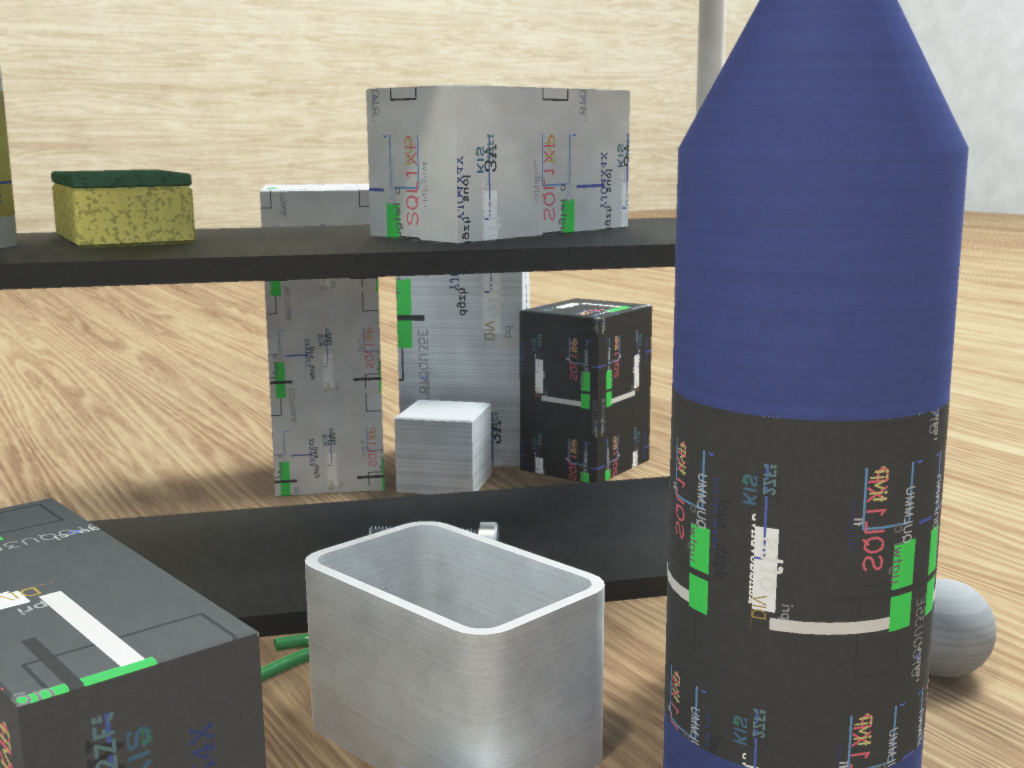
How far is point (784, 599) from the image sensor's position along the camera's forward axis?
0.35 metres

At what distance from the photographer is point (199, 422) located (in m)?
0.98

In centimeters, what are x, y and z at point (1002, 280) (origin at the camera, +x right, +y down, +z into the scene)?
(78.8, -16.6, 186.3)

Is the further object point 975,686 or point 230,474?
point 230,474

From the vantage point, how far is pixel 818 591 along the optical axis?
0.35 meters

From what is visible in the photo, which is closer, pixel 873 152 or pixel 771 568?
pixel 873 152

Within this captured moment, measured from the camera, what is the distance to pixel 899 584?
35.5 centimetres

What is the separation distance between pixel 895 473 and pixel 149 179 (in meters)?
0.39

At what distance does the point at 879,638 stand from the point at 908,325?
97 mm

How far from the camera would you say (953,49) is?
3.42 m

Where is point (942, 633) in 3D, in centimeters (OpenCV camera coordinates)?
(18.4, 10.7, 49.6)

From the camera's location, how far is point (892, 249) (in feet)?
1.08

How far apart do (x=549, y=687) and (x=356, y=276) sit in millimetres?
216

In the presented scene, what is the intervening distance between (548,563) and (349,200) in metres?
0.36

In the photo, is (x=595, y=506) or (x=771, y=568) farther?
(x=595, y=506)

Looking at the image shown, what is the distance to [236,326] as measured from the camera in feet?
4.80

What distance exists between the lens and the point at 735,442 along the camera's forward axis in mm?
352
